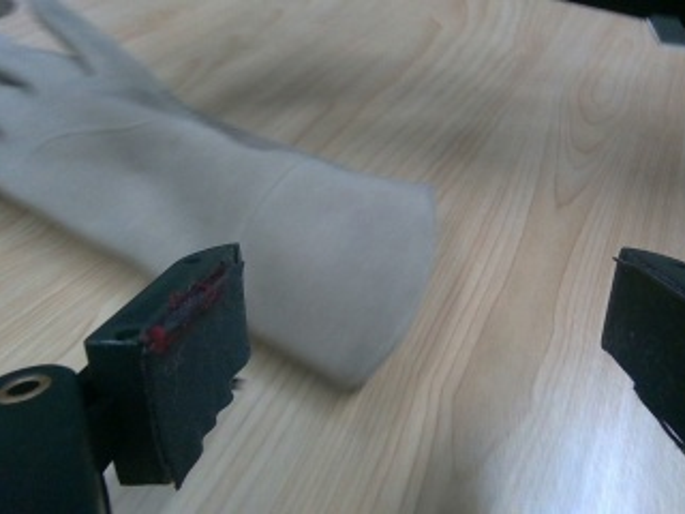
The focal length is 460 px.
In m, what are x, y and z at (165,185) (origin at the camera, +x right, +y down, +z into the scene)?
(-0.070, -0.029, 0.190)

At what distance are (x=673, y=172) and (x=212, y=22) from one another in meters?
0.290

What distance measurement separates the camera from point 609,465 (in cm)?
12.7

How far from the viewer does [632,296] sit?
8.6 centimetres

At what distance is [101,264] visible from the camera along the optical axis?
0.181 metres

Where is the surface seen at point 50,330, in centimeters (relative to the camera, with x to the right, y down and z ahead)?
(-9.7, 2.5, 16.3)

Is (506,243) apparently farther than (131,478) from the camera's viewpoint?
Yes

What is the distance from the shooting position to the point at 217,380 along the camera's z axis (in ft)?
0.280

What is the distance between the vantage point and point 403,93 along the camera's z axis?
258mm

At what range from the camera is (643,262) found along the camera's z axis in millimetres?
85

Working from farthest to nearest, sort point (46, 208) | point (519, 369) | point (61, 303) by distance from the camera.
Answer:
point (46, 208) → point (61, 303) → point (519, 369)

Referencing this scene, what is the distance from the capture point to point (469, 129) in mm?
236

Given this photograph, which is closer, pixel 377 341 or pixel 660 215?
pixel 377 341

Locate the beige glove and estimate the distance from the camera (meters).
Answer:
[195, 215], 0.181 meters

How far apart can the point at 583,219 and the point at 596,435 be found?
0.097m

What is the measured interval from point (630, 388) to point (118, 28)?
0.345 m

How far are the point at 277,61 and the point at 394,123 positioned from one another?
0.299ft

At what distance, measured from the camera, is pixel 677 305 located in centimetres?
7.4
